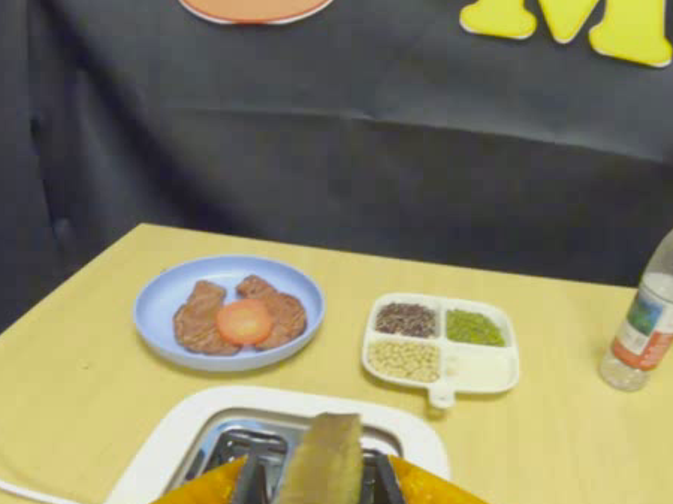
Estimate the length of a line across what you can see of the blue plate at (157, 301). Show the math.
Actual size ~ 20.0 cm
Opposite edges: (133, 314), (323, 314)
Size in pixels = 323 - 133 = 190 px
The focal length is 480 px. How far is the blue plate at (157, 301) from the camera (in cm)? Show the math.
Distance = focal length * actual size / size in pixels = 480 * 20.0 / 190 = 50.5 cm
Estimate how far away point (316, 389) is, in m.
0.41
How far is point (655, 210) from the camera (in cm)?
68.7
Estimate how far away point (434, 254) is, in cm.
76.3
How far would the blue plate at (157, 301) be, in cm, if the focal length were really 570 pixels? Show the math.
Distance = focal length * actual size / size in pixels = 570 * 20.0 / 190 = 60.0 cm
